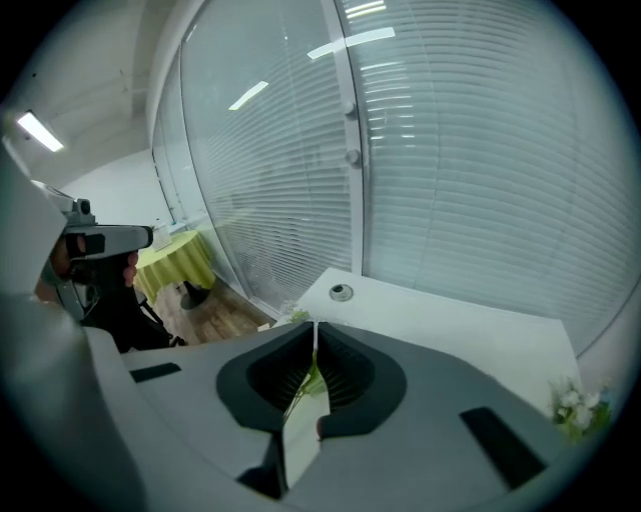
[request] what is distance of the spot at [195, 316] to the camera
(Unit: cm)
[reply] 133.7cm
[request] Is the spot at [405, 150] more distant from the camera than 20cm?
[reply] yes
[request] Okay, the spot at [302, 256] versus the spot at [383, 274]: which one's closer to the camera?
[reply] the spot at [383, 274]
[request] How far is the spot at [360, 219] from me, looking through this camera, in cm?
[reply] 37.2cm
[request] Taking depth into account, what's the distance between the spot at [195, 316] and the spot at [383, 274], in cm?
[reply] 193.1cm
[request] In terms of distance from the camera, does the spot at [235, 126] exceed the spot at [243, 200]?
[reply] no
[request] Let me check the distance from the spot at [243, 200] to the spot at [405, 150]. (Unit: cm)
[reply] 66.0cm
